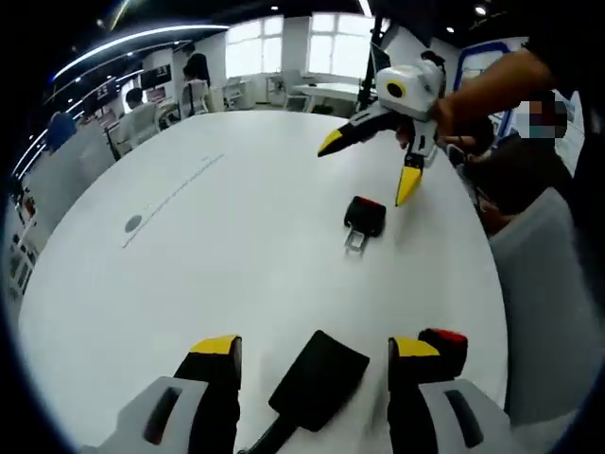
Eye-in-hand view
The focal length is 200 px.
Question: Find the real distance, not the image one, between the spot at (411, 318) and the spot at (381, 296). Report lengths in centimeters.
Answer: 4.2 centimeters.

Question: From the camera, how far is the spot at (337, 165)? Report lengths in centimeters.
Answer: 38.5 centimeters.

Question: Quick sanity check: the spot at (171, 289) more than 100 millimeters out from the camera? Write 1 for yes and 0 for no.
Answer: 1

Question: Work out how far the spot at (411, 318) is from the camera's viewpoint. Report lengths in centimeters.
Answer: 18.3 centimeters.

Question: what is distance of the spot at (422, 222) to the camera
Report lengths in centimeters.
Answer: 28.6 centimeters.

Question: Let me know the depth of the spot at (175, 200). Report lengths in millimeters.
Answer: 292 millimeters.

